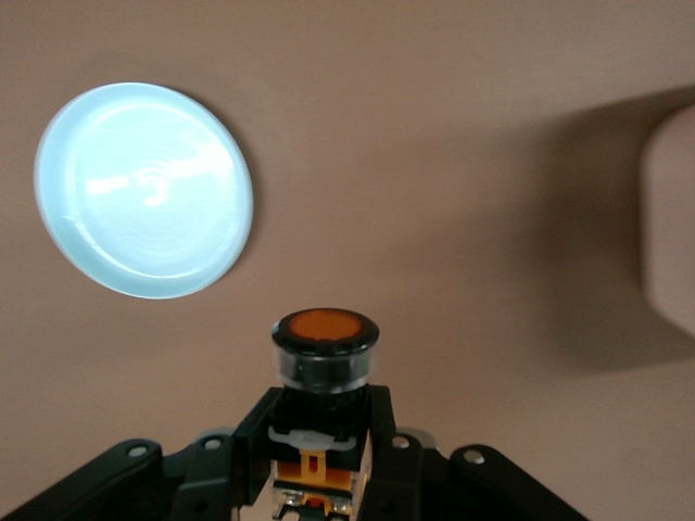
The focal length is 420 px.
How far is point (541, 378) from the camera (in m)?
0.42
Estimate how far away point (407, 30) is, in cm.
33.9
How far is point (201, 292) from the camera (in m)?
0.40
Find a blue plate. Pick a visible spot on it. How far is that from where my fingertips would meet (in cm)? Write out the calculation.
Where the fingertips would meet: pixel (324, 424), depth ≈ 16.4 cm
Blue plate: pixel (143, 183), depth ≈ 36.8 cm
Forward = object depth - fingertip depth = 36.8 - 16.4 = 20.4 cm
Right of the fingertips ≈ -17.2 cm
Down from the fingertips ≈ -13.4 cm
Straight-line distance = √(forward² + right² + down²) = √(20.4² + (-17.2)² + (-13.4)²) = 29.9 cm
